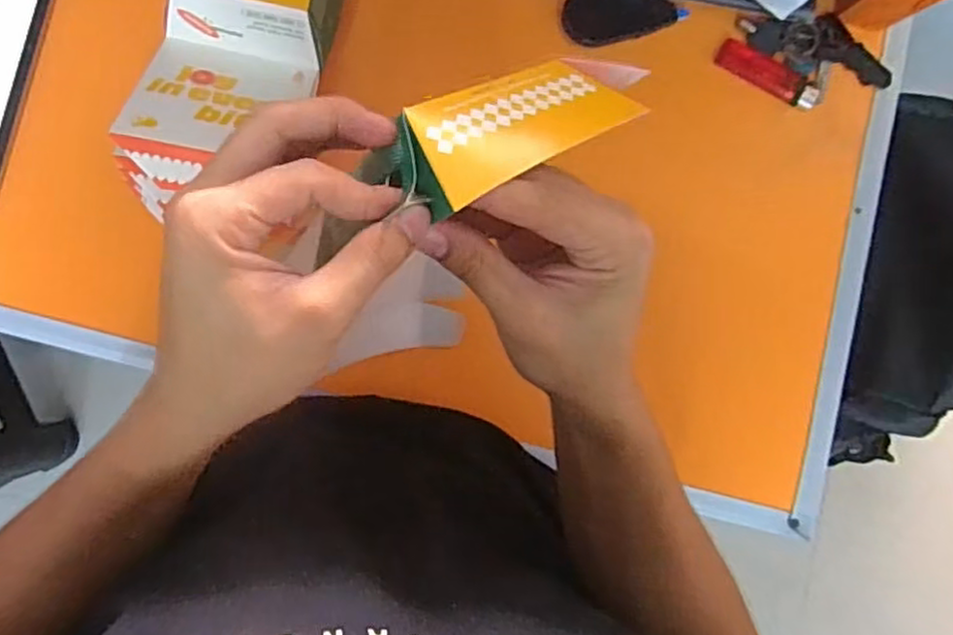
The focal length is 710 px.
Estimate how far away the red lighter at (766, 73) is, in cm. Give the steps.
Endpoints: (718, 47), (818, 100)
Actual span ≈ 8.7 cm
Span in pixels = √((818 − 718)² + (100 − 47)²) = 113 px
Distance = focal length × actual span ÷ span in pixels = 710 × 8.7 ÷ 113 = 54.7 cm
